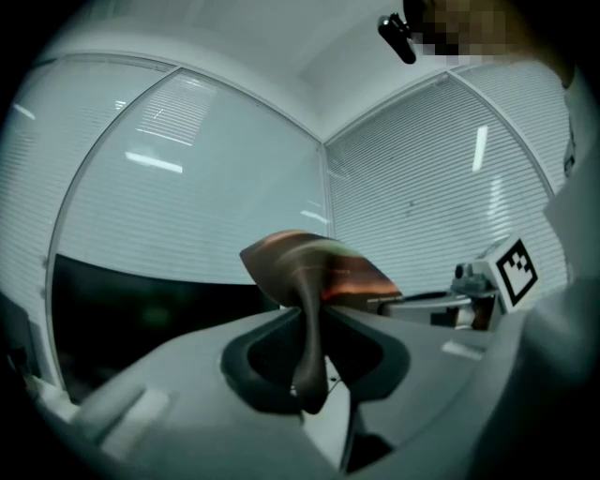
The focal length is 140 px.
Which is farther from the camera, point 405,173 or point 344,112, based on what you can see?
point 344,112

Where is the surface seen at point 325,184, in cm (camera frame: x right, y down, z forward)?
(15.8, -38.6, 94.7)

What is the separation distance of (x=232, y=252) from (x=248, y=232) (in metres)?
0.104

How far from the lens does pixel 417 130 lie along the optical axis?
20.27 inches

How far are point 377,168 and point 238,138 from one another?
2.445ft

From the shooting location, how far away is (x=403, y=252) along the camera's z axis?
541mm

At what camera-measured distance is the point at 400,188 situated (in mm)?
583

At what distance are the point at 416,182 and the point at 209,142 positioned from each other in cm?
94.1

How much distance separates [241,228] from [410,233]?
2.307ft

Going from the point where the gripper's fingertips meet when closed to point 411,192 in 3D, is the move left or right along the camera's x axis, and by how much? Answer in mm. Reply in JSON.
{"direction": "right", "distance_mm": 491}

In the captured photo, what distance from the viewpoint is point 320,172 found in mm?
963

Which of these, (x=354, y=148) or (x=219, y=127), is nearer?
(x=219, y=127)

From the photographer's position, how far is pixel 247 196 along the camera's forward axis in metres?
0.555

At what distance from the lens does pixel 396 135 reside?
0.611 metres

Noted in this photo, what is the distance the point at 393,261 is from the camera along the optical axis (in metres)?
0.568

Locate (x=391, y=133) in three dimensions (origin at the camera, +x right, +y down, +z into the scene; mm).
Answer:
(514, -617, 631)

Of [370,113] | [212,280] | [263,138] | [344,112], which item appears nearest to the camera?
[212,280]

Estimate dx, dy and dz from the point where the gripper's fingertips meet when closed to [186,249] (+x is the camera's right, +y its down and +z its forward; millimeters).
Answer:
(-380, -19, 264)

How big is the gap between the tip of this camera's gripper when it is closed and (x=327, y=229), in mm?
769

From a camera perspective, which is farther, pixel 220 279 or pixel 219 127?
pixel 219 127

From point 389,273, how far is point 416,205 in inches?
12.89

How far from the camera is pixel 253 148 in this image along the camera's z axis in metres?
0.620

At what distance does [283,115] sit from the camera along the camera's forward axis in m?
0.820

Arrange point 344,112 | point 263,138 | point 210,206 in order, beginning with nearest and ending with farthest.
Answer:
point 210,206
point 263,138
point 344,112

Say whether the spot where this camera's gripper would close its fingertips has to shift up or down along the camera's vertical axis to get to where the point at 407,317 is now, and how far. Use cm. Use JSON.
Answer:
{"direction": "down", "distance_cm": 2.8}

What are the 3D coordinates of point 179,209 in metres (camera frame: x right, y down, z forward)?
(-0.410, -0.098, 0.377)

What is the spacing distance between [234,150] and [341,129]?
0.828 metres
